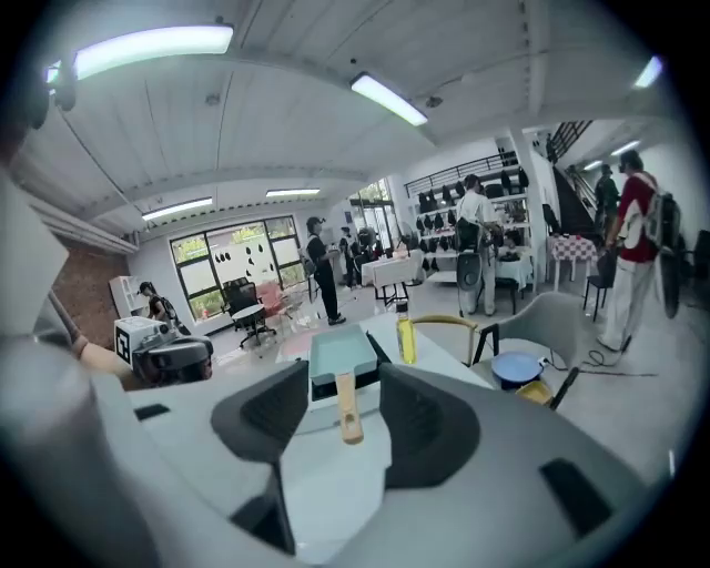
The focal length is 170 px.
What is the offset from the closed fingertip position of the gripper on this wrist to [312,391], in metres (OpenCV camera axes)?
(-0.085, 0.216, 0.266)

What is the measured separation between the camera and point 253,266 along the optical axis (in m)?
4.44

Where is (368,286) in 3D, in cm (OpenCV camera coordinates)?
(50.5, 8.2, 430.3)

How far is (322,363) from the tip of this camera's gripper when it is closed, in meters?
0.41

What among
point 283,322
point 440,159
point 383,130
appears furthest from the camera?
point 440,159

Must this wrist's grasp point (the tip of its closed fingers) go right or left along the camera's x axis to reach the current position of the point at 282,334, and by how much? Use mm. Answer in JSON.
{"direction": "left", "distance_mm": 1187}

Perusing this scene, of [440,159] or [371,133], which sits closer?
[371,133]

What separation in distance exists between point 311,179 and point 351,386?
12.450 feet

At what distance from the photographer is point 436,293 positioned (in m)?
2.90

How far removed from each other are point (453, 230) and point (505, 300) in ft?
4.66

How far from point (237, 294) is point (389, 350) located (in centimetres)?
320.5

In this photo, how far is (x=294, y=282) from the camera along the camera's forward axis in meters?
5.27

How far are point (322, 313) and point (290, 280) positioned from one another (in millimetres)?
2331

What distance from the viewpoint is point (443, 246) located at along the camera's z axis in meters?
2.81

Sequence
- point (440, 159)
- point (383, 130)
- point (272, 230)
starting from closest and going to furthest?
point (383, 130), point (272, 230), point (440, 159)

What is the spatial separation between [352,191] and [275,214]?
2.38 m

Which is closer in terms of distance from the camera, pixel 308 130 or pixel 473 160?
pixel 308 130

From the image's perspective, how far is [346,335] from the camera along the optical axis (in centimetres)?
55.5

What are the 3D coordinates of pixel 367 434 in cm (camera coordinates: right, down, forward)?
(4.2, 33.9, 30.1)

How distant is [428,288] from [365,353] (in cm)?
315.5

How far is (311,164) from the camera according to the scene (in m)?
2.88

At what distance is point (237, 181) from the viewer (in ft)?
7.49

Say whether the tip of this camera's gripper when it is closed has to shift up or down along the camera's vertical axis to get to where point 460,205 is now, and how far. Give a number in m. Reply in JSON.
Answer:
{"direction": "up", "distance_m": 0.980}

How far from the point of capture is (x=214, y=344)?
9.568ft

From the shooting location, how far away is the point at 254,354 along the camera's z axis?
232.9 centimetres

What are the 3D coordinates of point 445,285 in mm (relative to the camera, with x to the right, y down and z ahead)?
(1935, 41, 3104)

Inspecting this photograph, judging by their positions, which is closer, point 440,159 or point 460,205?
point 460,205
